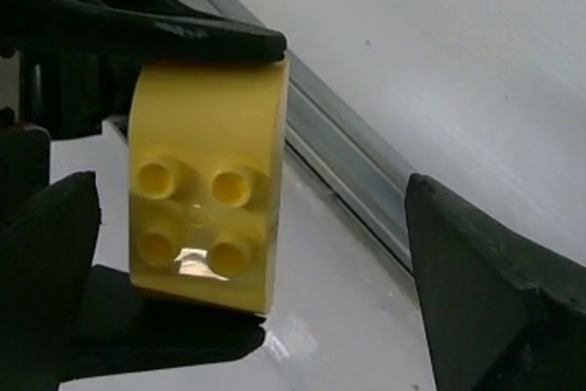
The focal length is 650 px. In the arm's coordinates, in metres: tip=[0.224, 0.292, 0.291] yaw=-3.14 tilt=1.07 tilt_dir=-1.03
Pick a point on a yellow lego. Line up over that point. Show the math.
Yellow lego: at (207, 124)
Where the gripper would land: (250, 187)
Error right in the image ~ 0.003 m
Error up in the image ~ 0.015 m
Image right, in the arm's axes = (cos(yaw), sin(yaw)) = (cos(-3.14), sin(-3.14)) = (-1.000, -0.002)
Image up, in the arm's axes = (-sin(yaw), cos(yaw)) = (0.002, -1.000)
Move = error right * image right + error up * image up = 0.003 * (-1.000, -0.002) + 0.015 * (0.002, -1.000) = (-0.003, -0.015) m
New position = tip + move = (0.224, 0.292) + (-0.003, -0.015) = (0.221, 0.277) m
Distance to move = sqrt((-0.003)**2 + (-0.015)**2) = 0.015 m
Lined up to begin with (within 0.02 m)? 0.015 < 0.02, so yes
